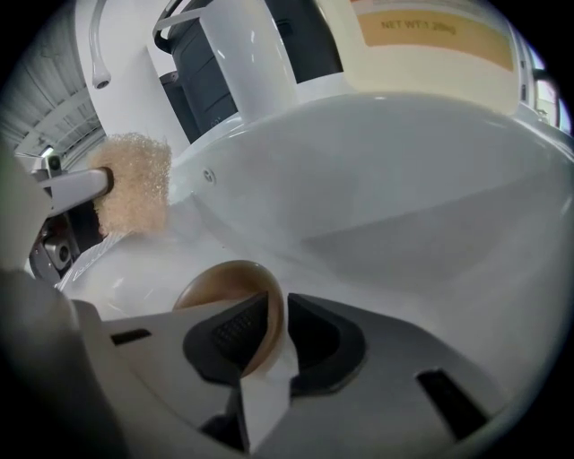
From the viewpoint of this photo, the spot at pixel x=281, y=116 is 7.2 centimetres away.
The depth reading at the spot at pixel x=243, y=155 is 10.4 centimetres.
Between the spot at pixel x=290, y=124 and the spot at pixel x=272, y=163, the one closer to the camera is the spot at pixel x=290, y=124.
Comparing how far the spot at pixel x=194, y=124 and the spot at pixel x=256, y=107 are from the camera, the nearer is the spot at pixel x=256, y=107.
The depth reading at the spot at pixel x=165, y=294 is 17.9 centimetres.
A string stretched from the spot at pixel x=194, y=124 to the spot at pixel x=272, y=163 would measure 57.6 centimetres.
